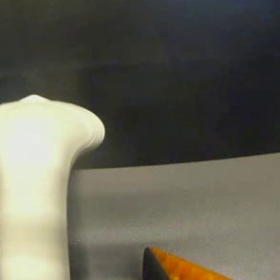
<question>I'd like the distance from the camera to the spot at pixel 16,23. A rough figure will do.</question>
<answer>476 mm.</answer>
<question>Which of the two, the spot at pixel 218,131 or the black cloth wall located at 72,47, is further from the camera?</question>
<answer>The spot at pixel 218,131.</answer>
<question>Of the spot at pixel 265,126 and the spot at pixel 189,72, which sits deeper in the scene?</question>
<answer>The spot at pixel 265,126.</answer>
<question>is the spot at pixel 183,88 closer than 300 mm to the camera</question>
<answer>Nope.</answer>
